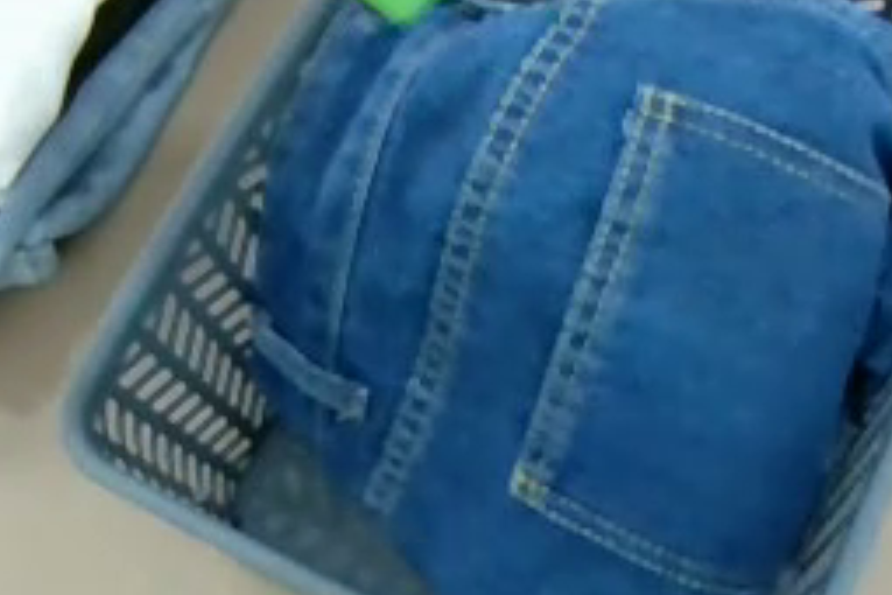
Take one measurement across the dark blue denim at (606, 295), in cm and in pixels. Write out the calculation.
Real span: about 19.3 cm
Opposite edges: (284, 135), (847, 416)
Span in the image = sqrt((847 - 284)^2 + (416 - 135)^2) = 629 px
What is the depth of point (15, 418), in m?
0.487
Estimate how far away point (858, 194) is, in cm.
34.0
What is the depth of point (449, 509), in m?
0.400
